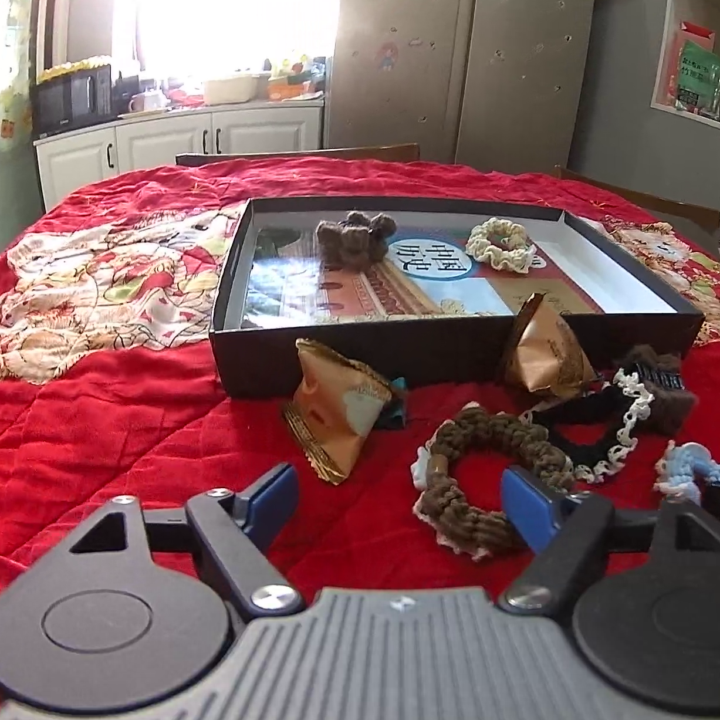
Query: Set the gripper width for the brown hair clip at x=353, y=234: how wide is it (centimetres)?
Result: 5.4cm.
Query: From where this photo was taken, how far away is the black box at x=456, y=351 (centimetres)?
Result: 22.3cm.
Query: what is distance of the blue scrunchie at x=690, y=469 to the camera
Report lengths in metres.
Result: 0.173m.
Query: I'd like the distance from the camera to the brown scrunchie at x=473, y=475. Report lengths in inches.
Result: 7.3in.
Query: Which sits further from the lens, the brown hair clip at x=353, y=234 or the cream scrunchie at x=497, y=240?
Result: The cream scrunchie.
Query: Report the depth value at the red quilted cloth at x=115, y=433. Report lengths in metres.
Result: 0.180m.
